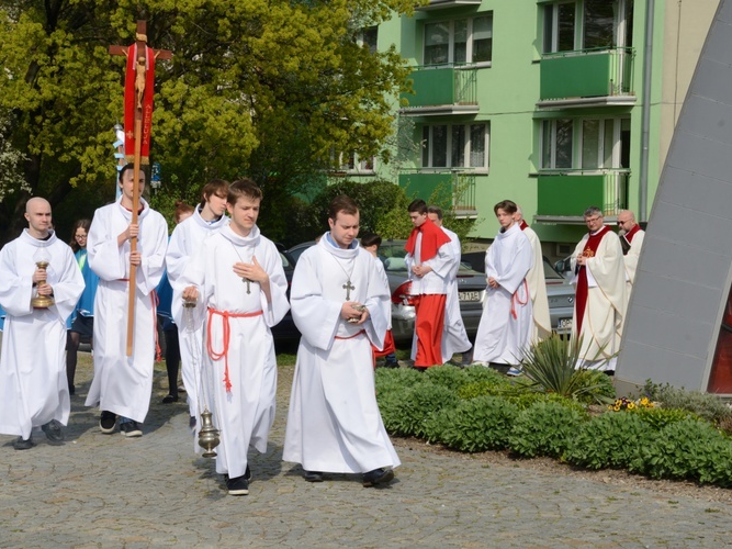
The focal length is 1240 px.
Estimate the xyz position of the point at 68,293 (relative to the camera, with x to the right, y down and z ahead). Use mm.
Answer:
(-2420, 156, 10124)

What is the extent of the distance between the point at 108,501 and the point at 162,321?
5.15 metres

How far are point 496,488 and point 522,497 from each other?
1.13ft

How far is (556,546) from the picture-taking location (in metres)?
6.64

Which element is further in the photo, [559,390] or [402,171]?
[402,171]

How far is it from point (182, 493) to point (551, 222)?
86.2 ft

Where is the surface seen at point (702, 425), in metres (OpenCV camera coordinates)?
(2.28, 1.02, 8.44)

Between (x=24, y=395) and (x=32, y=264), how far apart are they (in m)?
1.09

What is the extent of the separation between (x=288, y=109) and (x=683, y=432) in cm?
2220

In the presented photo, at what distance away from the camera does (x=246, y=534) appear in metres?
6.95

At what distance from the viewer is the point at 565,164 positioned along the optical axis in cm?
3388

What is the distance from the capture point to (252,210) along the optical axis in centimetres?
823

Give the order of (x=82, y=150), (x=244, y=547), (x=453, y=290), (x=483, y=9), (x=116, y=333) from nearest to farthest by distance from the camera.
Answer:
(x=244, y=547) → (x=116, y=333) → (x=453, y=290) → (x=82, y=150) → (x=483, y=9)

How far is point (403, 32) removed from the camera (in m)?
38.2

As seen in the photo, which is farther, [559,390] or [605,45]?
[605,45]

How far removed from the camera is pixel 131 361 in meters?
10.3

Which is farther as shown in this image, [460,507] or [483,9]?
[483,9]

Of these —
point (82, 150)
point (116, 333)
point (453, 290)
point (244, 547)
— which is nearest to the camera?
point (244, 547)

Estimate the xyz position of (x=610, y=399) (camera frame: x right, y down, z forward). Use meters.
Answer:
(2.10, 1.07, 10.69)

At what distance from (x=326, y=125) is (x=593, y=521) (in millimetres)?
22817

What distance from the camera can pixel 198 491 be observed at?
8.11m

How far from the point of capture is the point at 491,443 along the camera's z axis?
369 inches

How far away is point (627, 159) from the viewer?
32.3m
